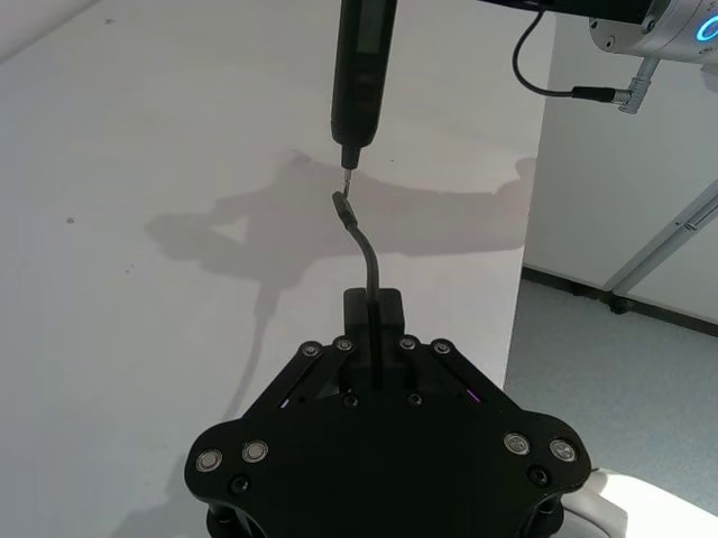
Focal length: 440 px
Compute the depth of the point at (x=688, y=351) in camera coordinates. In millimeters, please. 1075
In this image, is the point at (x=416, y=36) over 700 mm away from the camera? No
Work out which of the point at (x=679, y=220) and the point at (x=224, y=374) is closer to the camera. point at (x=224, y=374)
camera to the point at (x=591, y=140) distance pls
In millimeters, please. 783
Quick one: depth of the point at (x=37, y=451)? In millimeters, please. 231
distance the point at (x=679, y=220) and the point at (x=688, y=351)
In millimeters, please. 427
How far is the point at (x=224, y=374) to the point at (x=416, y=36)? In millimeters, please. 441
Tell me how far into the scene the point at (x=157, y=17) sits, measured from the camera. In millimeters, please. 463
